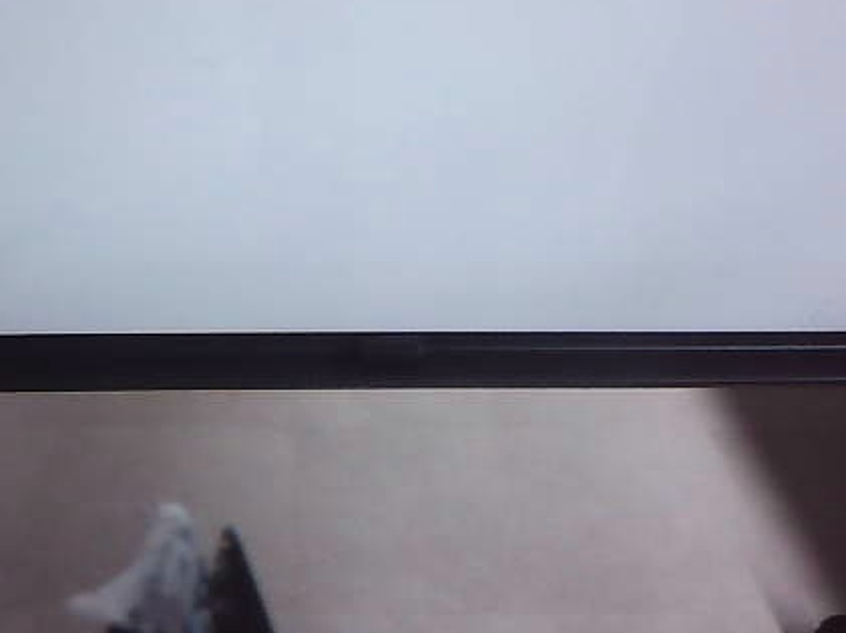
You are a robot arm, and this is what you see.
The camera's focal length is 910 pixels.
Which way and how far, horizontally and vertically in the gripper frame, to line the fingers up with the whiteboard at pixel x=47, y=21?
9.6 cm to the left, 4.1 cm down
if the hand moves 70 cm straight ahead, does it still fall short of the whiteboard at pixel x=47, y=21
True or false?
false
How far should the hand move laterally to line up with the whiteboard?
9.6 cm to the left
